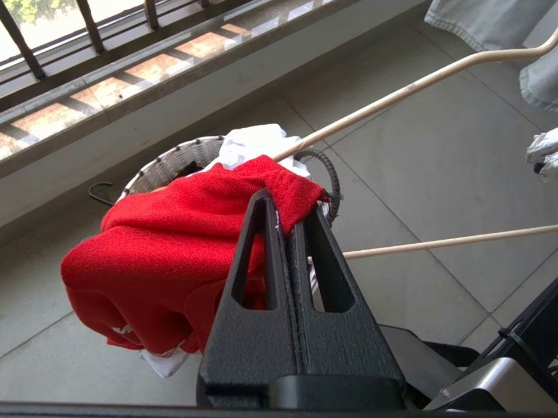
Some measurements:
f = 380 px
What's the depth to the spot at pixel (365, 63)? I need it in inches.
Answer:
49.0 inches
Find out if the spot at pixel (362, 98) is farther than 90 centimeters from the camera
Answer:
yes
